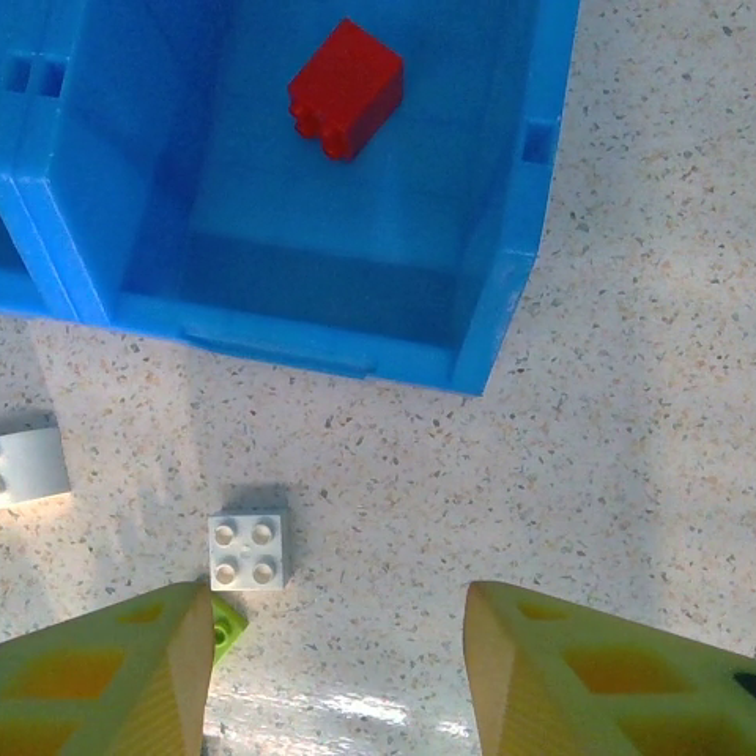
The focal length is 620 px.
### If a level laser beam moves upward across the image from its bottom, which of the small white square brick seen at (248, 542) or the red lego brick seen at (345, 93) does it cross first?
The small white square brick.

### If I poke the small white square brick seen at (248, 542) on its right side, will it slide toward the centre of the photo?
No.

